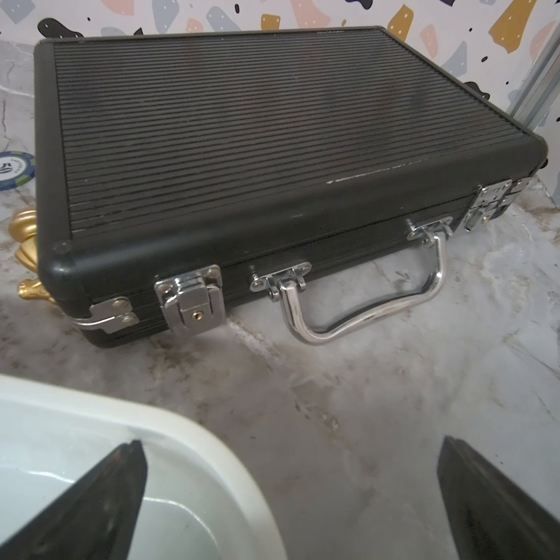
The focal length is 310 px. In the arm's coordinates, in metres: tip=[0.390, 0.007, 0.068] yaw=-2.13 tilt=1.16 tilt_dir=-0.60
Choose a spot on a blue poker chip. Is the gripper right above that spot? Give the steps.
Blue poker chip: pixel (5, 170)
Going straight down, the gripper lands at: (281, 487)
Offset right in the picture: about -0.202 m
Offset up in the picture: about 0.172 m
Picture right, in the arm's axes = (cos(yaw), sin(yaw)) = (cos(-2.13), sin(-2.13)) = (-0.531, -0.848)
Picture up, in the arm's axes = (-sin(yaw), cos(yaw)) = (0.848, -0.531)
Move = offset right * picture right + offset up * picture up = -0.202 * (-0.531, -0.848) + 0.172 * (0.848, -0.531) = (0.253, 0.080) m
Goal = tip + move = (0.390, 0.007) + (0.253, 0.080) = (0.643, 0.087) m
Length of the move = sqrt(0.253^2 + 0.080^2) = 0.265 m
Lined up (within 0.02 m)? 0.265 >= 0.02, so no
